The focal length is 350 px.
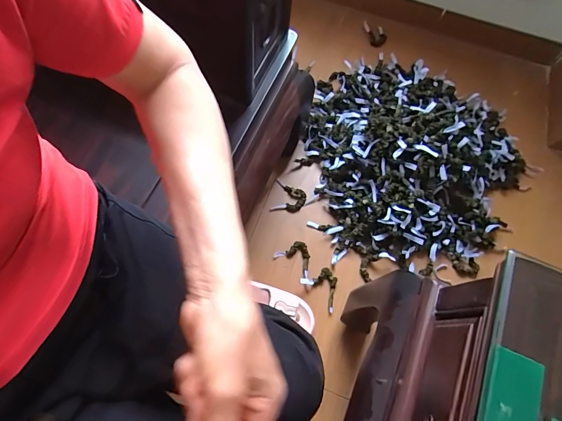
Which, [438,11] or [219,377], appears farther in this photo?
[438,11]

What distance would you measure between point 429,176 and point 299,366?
1.948 ft

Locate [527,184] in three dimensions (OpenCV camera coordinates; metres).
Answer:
(0.702, -0.077, 1.032)

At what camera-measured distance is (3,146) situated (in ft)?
0.650

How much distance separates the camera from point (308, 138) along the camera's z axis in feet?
3.371

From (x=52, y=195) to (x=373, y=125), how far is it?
0.764 meters

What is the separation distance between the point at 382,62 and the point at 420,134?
0.414 meters

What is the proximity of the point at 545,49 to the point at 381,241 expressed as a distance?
32.92 inches

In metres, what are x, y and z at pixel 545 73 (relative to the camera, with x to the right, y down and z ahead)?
(0.834, -0.437, 1.120)

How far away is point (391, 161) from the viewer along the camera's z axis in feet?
2.945

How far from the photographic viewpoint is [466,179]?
93.0cm

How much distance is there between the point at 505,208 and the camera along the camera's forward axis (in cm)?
101.8

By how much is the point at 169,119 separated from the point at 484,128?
3.125ft

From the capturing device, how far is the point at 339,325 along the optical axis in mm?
884

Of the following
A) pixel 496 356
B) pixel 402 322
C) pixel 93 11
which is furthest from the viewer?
pixel 402 322

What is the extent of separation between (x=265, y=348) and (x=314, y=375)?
0.932 ft

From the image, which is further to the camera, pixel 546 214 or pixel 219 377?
pixel 546 214

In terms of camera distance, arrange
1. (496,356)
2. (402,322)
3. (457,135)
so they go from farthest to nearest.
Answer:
(457,135) → (402,322) → (496,356)

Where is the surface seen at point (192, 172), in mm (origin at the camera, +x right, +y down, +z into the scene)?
(-70, -30, 271)

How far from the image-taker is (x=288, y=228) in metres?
0.958

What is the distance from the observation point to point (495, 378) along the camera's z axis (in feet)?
1.015

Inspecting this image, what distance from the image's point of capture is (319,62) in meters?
1.332

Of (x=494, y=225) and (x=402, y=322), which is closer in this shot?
(x=402, y=322)
